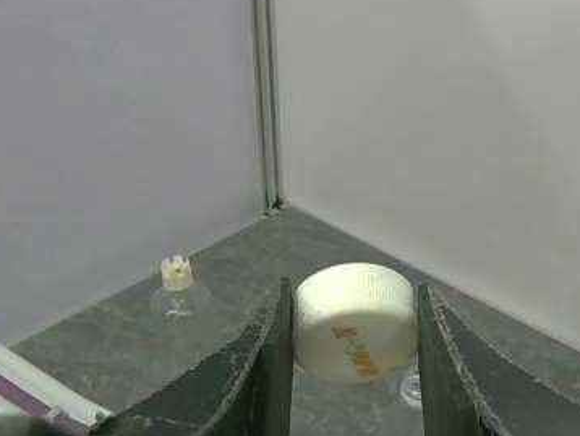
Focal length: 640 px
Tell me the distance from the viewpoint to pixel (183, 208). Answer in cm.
about 111.7 centimetres
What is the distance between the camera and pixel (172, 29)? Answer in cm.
about 97.8 centimetres
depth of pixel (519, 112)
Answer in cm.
about 79.3 centimetres
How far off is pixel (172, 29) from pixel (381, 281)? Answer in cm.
about 91.6 centimetres
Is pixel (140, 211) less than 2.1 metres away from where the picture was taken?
yes
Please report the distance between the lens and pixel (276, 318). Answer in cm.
about 12.2 centimetres
